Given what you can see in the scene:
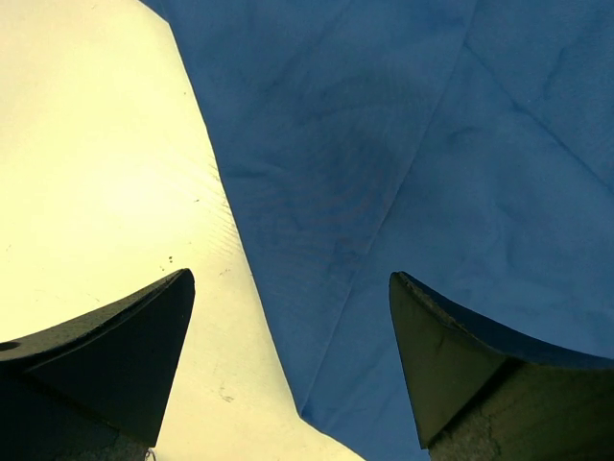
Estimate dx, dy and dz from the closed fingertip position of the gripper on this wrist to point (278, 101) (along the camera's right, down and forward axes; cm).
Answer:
(-1.1, -9.7, 7.7)

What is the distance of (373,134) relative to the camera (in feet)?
0.790

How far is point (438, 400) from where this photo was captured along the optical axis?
95 millimetres

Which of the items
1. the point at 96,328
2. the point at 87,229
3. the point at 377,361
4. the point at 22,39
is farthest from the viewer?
the point at 377,361

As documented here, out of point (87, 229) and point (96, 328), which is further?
point (87, 229)

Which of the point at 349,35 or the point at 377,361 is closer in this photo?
the point at 349,35

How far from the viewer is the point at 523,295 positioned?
28.1 centimetres

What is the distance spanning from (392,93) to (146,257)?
0.206 meters

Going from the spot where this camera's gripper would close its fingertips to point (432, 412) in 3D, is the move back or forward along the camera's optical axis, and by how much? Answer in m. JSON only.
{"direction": "back", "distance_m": 0.049}

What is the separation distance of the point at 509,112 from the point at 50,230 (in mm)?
326

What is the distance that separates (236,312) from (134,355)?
0.647 feet

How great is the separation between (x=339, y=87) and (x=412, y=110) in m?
0.048

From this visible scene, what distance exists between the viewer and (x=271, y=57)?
213mm

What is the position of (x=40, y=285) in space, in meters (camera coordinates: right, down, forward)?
(-0.205, 0.039, 0.289)

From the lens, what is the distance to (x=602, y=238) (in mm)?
264

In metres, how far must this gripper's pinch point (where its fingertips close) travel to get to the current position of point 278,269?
0.129

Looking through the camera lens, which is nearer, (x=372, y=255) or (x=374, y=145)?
(x=374, y=145)

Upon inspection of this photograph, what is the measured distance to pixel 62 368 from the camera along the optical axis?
70 millimetres

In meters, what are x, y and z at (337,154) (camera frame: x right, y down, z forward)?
(0.021, -0.052, 0.245)

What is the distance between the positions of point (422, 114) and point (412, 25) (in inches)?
2.03

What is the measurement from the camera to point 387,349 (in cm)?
30.1

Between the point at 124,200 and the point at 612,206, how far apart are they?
33.8 centimetres

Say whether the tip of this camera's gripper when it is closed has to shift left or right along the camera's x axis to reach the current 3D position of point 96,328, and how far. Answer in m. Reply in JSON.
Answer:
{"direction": "left", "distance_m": 0.043}

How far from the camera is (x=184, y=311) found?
0.453ft

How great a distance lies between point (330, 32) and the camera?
0.218m

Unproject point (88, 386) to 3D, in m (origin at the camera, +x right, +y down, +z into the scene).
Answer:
(-0.045, 0.032, 0.078)

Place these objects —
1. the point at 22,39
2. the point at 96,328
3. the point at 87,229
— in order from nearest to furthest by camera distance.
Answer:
the point at 96,328
the point at 22,39
the point at 87,229
